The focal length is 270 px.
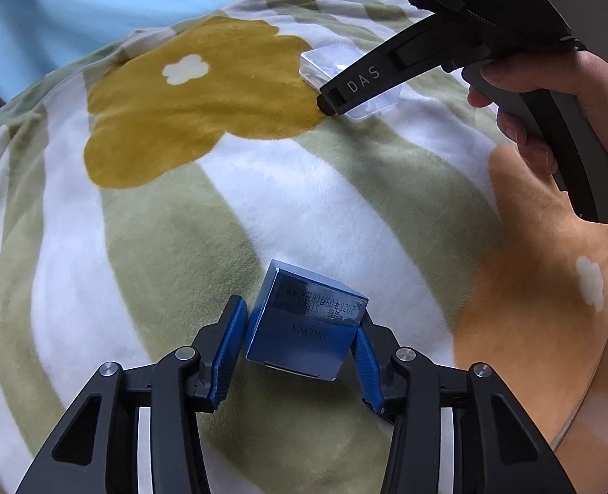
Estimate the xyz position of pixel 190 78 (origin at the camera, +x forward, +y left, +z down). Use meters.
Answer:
(0.203, 0.108, -0.162)

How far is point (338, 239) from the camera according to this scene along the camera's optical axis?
14.4 cm

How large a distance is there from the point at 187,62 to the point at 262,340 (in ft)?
0.91

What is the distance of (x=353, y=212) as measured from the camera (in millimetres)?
151

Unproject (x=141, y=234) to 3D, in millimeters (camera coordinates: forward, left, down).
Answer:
(136, 95, -7)

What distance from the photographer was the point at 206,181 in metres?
0.15

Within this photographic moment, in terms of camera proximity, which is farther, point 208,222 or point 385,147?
point 385,147

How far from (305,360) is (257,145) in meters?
0.14

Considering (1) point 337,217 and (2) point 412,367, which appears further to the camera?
(1) point 337,217

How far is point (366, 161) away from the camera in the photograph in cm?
16.6

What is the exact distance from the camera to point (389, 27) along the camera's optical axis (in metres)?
0.29

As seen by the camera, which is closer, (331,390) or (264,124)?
(331,390)

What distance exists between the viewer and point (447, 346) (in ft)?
0.39

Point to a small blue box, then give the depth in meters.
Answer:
(302,327), 0.097 meters

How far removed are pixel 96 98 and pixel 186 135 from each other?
166 millimetres

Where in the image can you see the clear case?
[335, 68]

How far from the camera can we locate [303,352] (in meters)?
0.10

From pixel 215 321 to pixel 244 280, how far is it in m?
0.03

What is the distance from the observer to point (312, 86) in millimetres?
202
